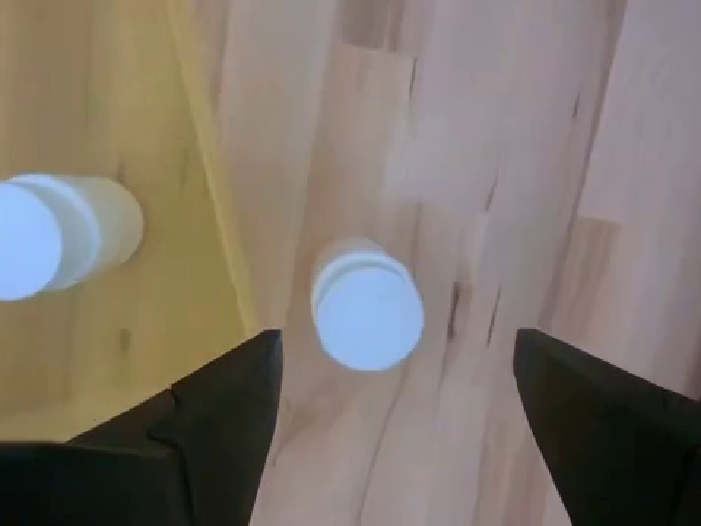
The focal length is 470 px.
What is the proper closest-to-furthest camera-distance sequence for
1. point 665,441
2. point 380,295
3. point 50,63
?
point 665,441, point 380,295, point 50,63

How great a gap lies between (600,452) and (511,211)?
0.541 feet

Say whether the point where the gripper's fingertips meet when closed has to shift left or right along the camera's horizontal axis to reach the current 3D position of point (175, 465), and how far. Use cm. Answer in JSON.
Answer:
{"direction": "left", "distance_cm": 3.3}

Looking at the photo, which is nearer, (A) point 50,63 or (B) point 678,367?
(A) point 50,63

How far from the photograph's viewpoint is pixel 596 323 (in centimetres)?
23.8

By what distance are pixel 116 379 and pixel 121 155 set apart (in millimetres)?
103

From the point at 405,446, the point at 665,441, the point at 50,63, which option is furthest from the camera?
the point at 405,446

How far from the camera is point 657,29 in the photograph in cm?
21.7

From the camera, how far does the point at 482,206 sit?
0.22m

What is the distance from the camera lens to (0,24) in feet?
0.64

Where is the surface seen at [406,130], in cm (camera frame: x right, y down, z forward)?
(2.6, -6.0, 21.4)

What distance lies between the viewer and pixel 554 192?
8.86 inches

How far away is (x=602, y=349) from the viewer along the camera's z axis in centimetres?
24.0

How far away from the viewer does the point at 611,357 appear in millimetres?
241

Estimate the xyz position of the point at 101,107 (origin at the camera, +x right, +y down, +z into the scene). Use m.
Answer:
(-0.106, -0.066, 0.202)

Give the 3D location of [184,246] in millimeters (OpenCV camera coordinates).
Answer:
(-75, -8, 214)

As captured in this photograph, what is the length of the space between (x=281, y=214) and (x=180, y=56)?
79mm

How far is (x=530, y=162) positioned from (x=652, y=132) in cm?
6.2

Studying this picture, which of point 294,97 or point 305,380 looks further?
point 305,380

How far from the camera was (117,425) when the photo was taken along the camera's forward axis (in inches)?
2.44

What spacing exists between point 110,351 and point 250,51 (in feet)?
0.49

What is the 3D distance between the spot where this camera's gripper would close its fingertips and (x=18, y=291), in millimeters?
118

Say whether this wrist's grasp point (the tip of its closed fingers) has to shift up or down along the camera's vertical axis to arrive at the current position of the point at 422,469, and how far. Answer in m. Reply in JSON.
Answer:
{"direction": "down", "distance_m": 0.088}

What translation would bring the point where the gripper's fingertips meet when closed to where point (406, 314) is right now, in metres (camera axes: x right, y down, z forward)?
(0.007, -0.002, 0.046)

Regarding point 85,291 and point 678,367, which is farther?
point 678,367

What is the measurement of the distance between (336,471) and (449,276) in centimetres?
11.3

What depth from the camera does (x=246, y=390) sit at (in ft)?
0.26
